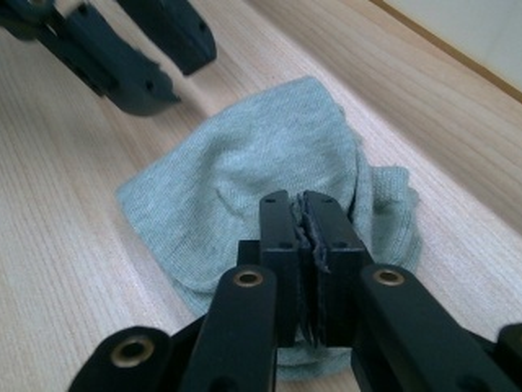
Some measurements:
farther object (the spot at (287, 146) | the spot at (21, 262)) - the spot at (21, 262)
the cloth located at (247, 172) z distance from camera - 10.3 cm
the spot at (456, 370) or the spot at (123, 279) in front - the spot at (456, 370)
the spot at (500, 302) distance from lens - 10.7 cm
the spot at (118, 25) camera depth - 18.9 cm
the spot at (359, 49) depth estimate - 15.8 cm
range the cloth located at (247, 172) to the spot at (287, 146) - 1.4 cm
est. distance the spot at (21, 262) to the spot at (456, 370) - 14.8 cm
